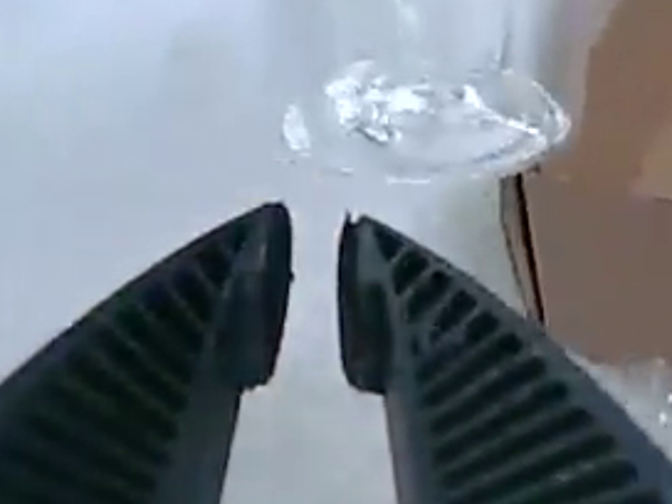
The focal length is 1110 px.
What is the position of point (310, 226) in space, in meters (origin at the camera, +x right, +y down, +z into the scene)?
(-0.007, -0.007, 0.293)

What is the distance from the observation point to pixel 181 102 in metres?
0.35

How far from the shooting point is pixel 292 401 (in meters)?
0.25

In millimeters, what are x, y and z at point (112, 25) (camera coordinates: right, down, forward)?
(-81, -81, 399)

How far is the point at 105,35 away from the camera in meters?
0.40

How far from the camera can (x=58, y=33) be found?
40.2cm

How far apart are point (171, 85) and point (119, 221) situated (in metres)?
0.07

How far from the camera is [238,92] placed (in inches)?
13.79

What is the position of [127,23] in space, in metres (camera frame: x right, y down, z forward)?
(-0.075, -0.082, 0.398)

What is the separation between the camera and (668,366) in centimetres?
24.0

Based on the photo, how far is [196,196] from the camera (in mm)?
312

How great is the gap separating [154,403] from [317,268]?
17.8cm

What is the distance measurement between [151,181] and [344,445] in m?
0.12

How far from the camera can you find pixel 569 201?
221 mm

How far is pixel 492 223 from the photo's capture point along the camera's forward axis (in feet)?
0.92
